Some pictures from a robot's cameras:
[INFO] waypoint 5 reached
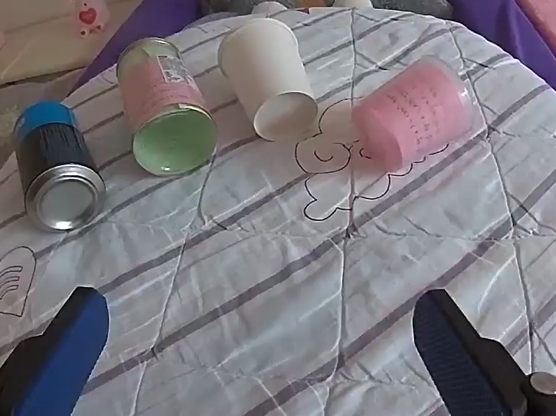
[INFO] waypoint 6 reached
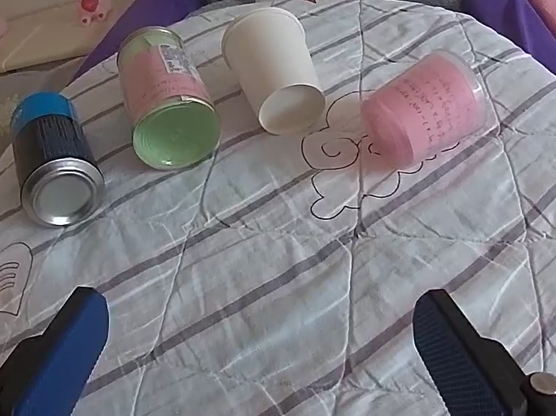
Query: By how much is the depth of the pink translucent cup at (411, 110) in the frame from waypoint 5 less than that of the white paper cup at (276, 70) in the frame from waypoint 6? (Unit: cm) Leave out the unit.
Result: 4.7
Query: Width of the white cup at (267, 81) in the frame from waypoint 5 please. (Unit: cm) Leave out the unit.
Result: 6.0
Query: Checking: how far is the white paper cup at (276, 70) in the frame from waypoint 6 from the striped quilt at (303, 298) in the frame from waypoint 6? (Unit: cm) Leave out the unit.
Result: 16.8
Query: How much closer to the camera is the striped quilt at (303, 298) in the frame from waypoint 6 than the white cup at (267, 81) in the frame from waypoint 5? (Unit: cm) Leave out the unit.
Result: 9.1
